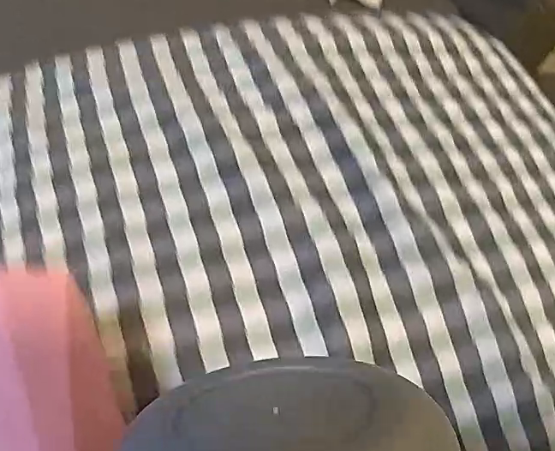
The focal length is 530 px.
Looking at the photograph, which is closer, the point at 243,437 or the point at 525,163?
the point at 243,437

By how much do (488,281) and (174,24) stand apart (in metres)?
0.565

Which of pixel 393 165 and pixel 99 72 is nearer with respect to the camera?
pixel 393 165

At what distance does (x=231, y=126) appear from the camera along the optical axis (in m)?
0.251

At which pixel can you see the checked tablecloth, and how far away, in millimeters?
[313,193], 231 millimeters

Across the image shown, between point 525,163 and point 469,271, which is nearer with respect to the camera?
point 469,271

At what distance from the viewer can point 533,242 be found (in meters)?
0.233

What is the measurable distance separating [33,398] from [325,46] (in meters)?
0.245

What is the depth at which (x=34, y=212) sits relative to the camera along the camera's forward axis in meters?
0.219

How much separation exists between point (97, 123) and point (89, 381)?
0.485ft

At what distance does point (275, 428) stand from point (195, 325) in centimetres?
11.8

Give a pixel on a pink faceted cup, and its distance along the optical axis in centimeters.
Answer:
[21, 433], 11.8 centimeters

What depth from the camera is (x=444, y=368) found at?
0.627ft

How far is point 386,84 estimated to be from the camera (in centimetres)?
28.4

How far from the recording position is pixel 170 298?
0.200 metres

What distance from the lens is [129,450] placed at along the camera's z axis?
8.1 centimetres

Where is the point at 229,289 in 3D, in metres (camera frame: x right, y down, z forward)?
(-0.019, 0.025, 0.204)

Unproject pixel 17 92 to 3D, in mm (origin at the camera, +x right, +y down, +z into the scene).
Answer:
(-142, -82, 264)

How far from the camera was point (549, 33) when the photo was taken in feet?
2.124
